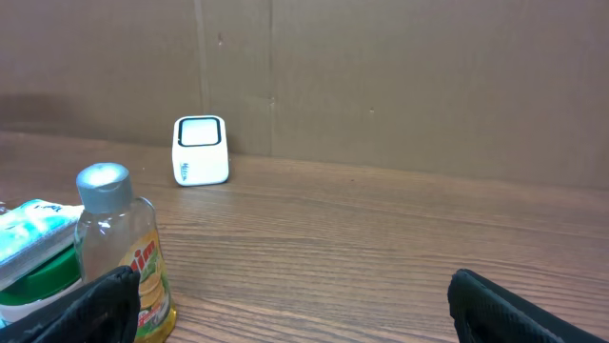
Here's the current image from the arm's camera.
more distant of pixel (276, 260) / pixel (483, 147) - Pixel (483, 147)
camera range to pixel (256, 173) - 58cm
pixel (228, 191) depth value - 51cm
